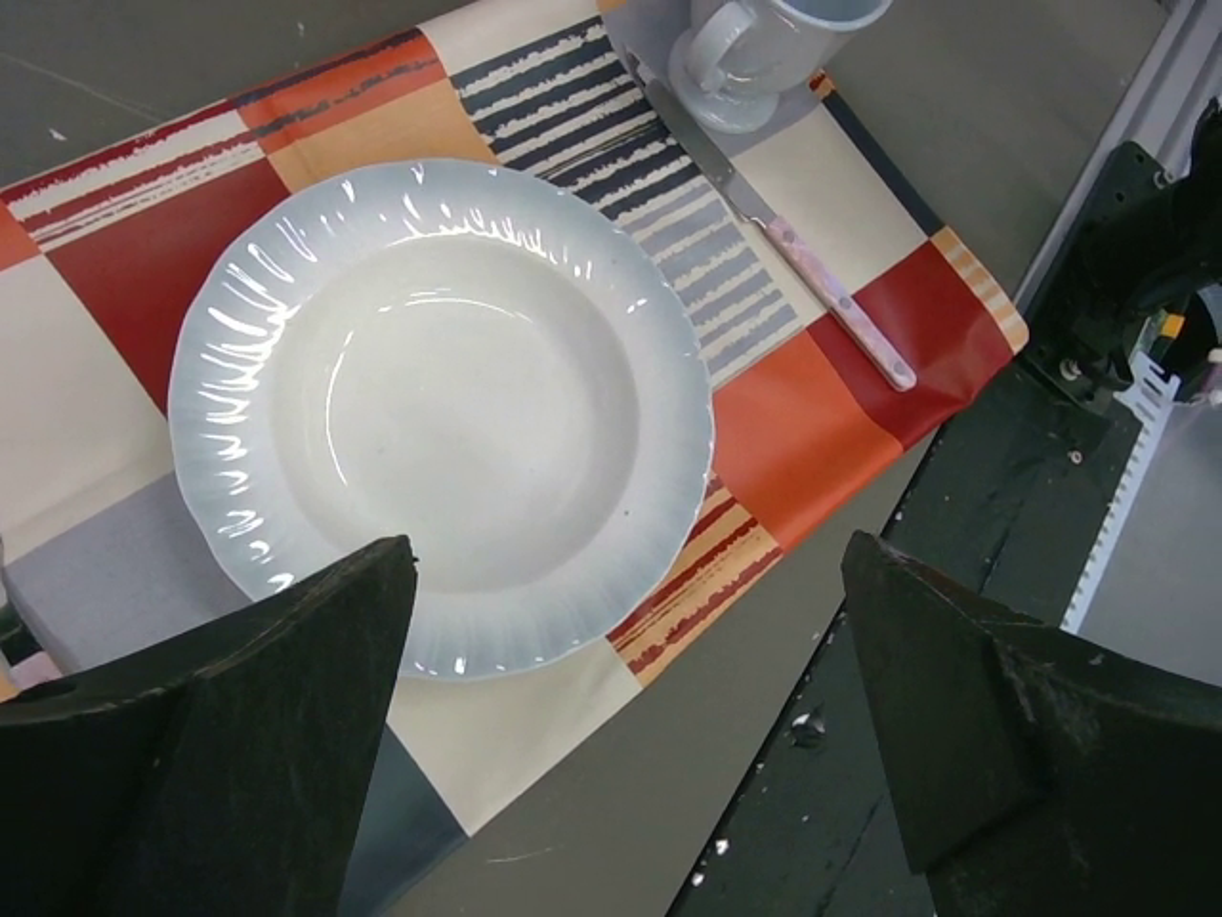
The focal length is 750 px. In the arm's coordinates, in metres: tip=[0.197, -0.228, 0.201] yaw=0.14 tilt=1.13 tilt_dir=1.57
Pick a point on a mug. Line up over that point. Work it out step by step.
Mug: pixel (745, 52)
Spot straight below the gripper: (515, 598)
Gap right in the image ≈ 0.088 m
Gap up in the image ≈ 0.240 m
Image right, in the arm's axes = (cos(yaw), sin(yaw)) = (cos(0.14), sin(0.14)) = (0.990, 0.140)
Image up, in the arm's axes = (-sin(yaw), cos(yaw)) = (-0.140, 0.990)
Move = gap right × image right + gap up × image up = 0.088 × (0.990, 0.140) + 0.240 × (-0.140, 0.990) = (0.054, 0.250) m
New position = tip + move = (0.197, -0.228) + (0.054, 0.250) = (0.251, 0.022) m
Distance to move = √(0.054² + 0.250²) = 0.256 m
Lined up to begin with (within 0.02 m)? 0.256 ≥ 0.02, so no
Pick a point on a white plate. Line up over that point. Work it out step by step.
White plate: pixel (434, 352)
Spot straight below the gripper: (515, 598)
Gap right in the image ≈ -0.037 m
Gap up in the image ≈ 0.103 m
Image right, in the arm's axes = (cos(yaw), sin(yaw)) = (cos(0.14), sin(0.14)) = (0.990, 0.140)
Image up, in the arm's axes = (-sin(yaw), cos(yaw)) = (-0.140, 0.990)
Move = gap right × image right + gap up × image up = -0.037 × (0.990, 0.140) + 0.103 × (-0.140, 0.990) = (-0.051, 0.097) m
New position = tip + move = (0.197, -0.228) + (-0.051, 0.097) = (0.146, -0.131) m
Distance to move = √((-0.051)² + 0.097²) = 0.110 m
Lined up to begin with (within 0.02 m)? 0.110 ≥ 0.02, so no
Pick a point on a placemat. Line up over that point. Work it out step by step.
Placemat: pixel (111, 239)
Spot straight below the gripper: (515, 598)
Gap right in the image ≈ -0.163 m
Gap up in the image ≈ 0.137 m
Image right, in the arm's axes = (cos(yaw), sin(yaw)) = (cos(0.14), sin(0.14)) = (0.990, 0.140)
Image up, in the arm's axes = (-sin(yaw), cos(yaw)) = (-0.140, 0.990)
Move = gap right × image right + gap up × image up = -0.163 × (0.990, 0.140) + 0.137 × (-0.140, 0.990) = (-0.181, 0.113) m
New position = tip + move = (0.197, -0.228) + (-0.181, 0.113) = (0.016, -0.115) m
Distance to move = √((-0.181)² + 0.113²) = 0.213 m
Lined up to begin with (within 0.02 m)? 0.213 ≥ 0.02, so no
